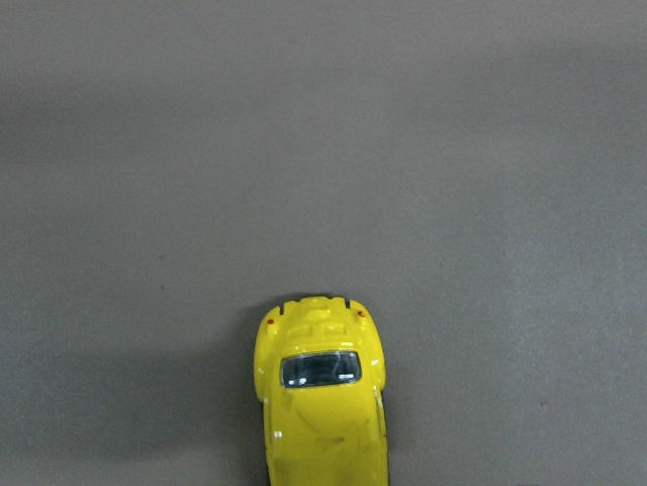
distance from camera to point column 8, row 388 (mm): 182
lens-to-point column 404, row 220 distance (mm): 188
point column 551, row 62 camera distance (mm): 191
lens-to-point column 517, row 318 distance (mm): 190
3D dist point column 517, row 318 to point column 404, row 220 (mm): 61
